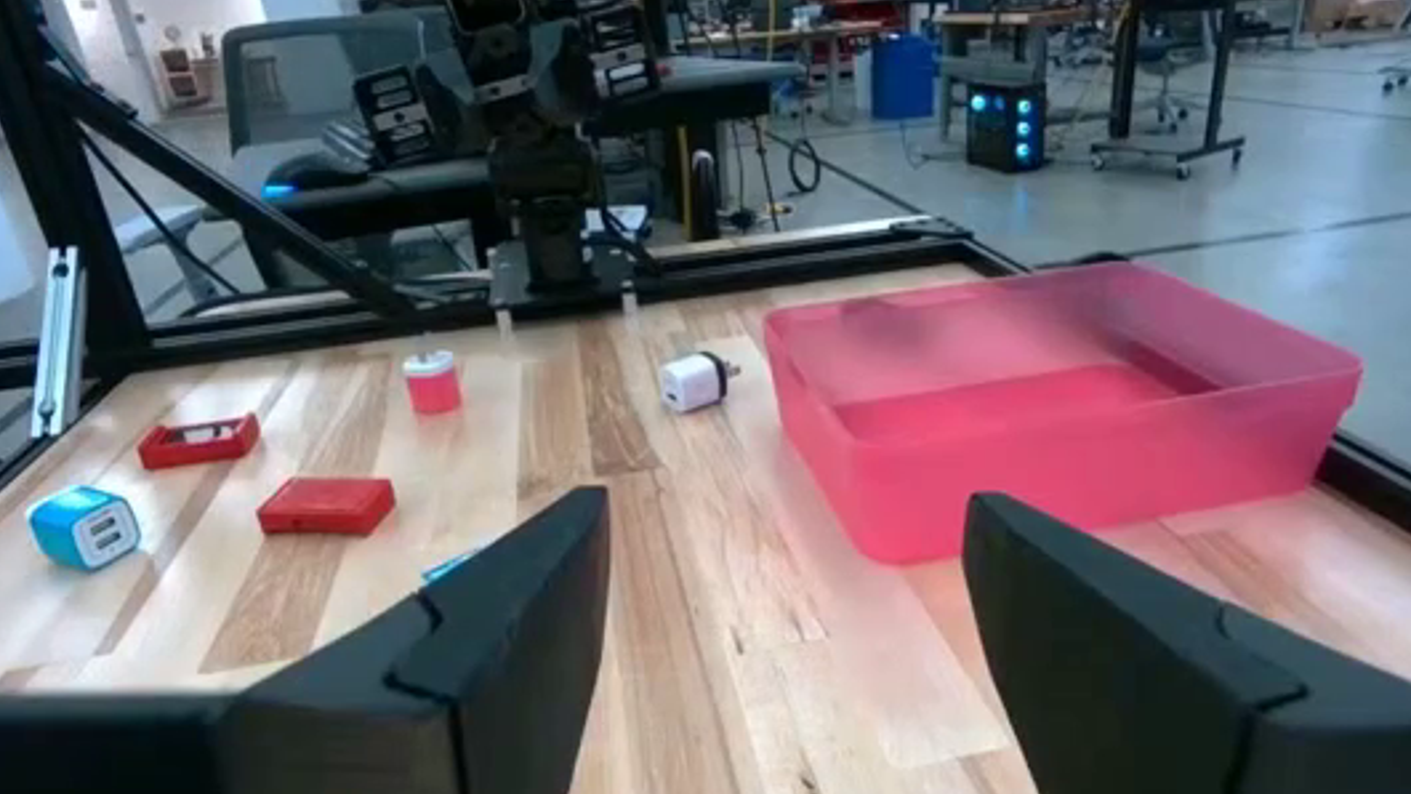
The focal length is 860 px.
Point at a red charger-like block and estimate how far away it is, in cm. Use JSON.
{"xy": [320, 504], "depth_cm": 45.9}
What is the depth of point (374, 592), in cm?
41.0
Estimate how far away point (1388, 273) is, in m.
3.336
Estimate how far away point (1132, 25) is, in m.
4.478
